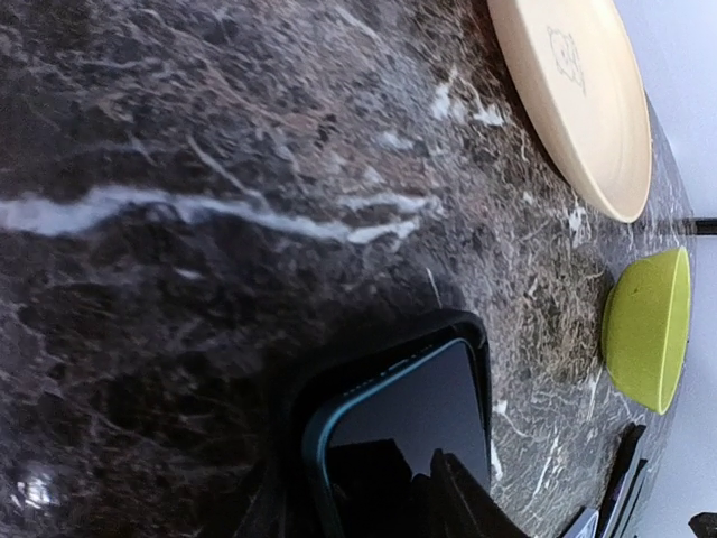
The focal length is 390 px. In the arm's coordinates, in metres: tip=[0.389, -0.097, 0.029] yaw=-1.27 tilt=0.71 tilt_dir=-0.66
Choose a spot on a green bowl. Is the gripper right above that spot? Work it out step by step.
Green bowl: pixel (645, 322)
Going straight down, the gripper lands at: (358, 474)
Offset right in the image ≈ 0.184 m
Offset up in the image ≈ 0.017 m
Image right, in the arm's axes = (cos(yaw), sin(yaw)) = (cos(-1.27), sin(-1.27)) = (0.296, -0.955)
Image up, in the arm's axes = (-sin(yaw), cos(yaw)) = (0.955, 0.296)
Move = offset right · image right + offset up · image up = 0.184 · (0.296, -0.955) + 0.017 · (0.955, 0.296) = (0.071, -0.171) m
Goal = tip + move = (0.389, -0.097) + (0.071, -0.171) = (0.460, -0.268) m
Length of the move = √(0.071² + (-0.171)²) = 0.185 m
Lined up (within 0.02 m)? 0.185 ≥ 0.02, so no
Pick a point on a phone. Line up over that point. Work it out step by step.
Phone: pixel (399, 402)
Going straight down, the gripper lands at: (358, 474)
Offset right in the image ≈ 0.011 m
Offset up in the image ≈ 0.019 m
Image right, in the arm's axes = (cos(yaw), sin(yaw)) = (cos(-1.27), sin(-1.27)) = (0.296, -0.955)
Image up, in the arm's axes = (-sin(yaw), cos(yaw)) = (0.955, 0.296)
Move = offset right · image right + offset up · image up = 0.011 · (0.296, -0.955) + 0.019 · (0.955, 0.296) = (0.021, -0.005) m
Goal = tip + move = (0.389, -0.097) + (0.021, -0.005) = (0.410, -0.102) m
Length of the move = √(0.021² + (-0.005)²) = 0.022 m
Lined up to begin with (within 0.02 m)? 0.022 ≥ 0.02, so no
